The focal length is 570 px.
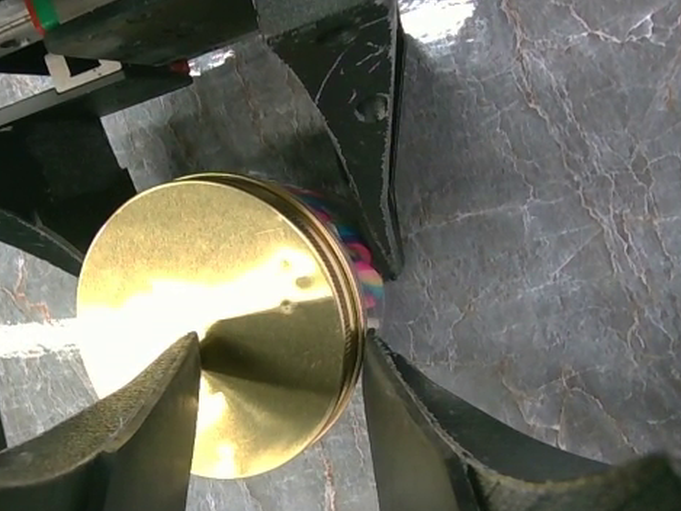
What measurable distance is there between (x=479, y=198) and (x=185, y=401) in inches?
4.64

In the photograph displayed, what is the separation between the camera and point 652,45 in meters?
0.174

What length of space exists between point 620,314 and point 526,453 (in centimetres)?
12.5

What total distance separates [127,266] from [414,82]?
0.111 m

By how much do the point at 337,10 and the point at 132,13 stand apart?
1.39 inches

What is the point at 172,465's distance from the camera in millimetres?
107

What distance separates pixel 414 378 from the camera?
0.374 feet

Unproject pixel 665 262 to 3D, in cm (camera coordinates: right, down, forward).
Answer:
(9.8, 0.2, 18.1)

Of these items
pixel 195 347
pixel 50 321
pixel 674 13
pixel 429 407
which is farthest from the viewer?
pixel 50 321

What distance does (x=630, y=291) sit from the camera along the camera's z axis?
184 mm

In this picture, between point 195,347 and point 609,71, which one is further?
point 609,71

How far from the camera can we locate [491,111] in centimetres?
18.8

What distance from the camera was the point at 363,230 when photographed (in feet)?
0.559

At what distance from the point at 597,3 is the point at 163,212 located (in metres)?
0.141

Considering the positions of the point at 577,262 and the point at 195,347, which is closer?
the point at 195,347

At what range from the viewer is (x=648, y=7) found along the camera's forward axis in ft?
0.569

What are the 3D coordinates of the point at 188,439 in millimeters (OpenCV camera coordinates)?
(-34, 41, 123)

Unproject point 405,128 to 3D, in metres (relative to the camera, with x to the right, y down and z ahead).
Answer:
(0.022, -0.043, 0.195)

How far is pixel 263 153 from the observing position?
210 mm

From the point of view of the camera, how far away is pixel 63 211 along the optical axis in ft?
0.529

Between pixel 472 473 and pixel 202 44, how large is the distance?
111 mm

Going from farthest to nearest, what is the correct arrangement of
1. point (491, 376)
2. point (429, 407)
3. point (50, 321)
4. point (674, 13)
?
point (50, 321), point (491, 376), point (674, 13), point (429, 407)
